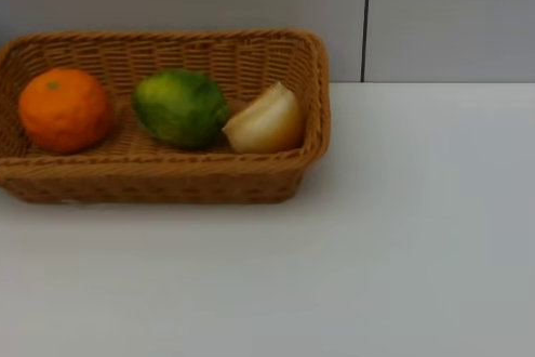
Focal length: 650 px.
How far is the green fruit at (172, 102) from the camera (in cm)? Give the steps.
Real size ≈ 7.5 cm
Edge pixels: (138, 85), (221, 127)
Size in the image = sqrt((221 - 138)^2 + (127 - 85)^2) = 93 px
Depth = focal length * real size / size in the image = 650 * 7.5 / 93 = 52.4 cm
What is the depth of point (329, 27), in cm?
63.5
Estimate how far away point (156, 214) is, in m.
0.543
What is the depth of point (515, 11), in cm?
62.6
